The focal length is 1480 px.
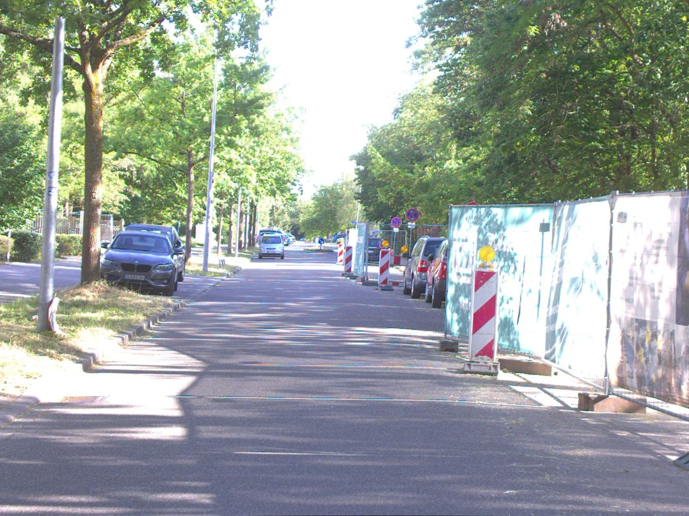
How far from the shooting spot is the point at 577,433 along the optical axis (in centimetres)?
1198

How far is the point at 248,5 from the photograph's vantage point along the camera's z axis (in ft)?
98.3

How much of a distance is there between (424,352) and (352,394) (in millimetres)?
5420

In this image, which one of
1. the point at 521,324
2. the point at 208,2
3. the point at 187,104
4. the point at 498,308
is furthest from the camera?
the point at 187,104

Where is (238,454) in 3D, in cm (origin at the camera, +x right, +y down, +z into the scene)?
(-74, 136, 1031)

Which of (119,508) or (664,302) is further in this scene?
(664,302)

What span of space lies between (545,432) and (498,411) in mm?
1381

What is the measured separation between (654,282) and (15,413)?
217 inches

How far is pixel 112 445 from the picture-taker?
10.6 m

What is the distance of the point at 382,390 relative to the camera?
48.3 ft

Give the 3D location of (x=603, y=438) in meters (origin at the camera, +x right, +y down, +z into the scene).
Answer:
(2.07, 1.43, 11.75)

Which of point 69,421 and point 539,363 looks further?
point 539,363

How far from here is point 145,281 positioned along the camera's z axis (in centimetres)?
3358

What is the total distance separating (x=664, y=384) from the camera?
488 inches

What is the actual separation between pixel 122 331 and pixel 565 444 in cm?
1022

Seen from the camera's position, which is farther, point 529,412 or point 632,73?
point 632,73

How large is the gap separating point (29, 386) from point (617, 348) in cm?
548

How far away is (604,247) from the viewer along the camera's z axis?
14.3 m

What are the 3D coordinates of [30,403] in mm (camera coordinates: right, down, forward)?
(-2755, 1271, 12991)

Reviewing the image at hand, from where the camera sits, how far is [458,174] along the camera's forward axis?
180ft

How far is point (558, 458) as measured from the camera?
10.4 metres

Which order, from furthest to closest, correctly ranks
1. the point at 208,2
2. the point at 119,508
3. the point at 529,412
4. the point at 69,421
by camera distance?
the point at 208,2 > the point at 529,412 > the point at 69,421 > the point at 119,508

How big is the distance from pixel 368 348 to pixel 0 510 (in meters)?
11.9
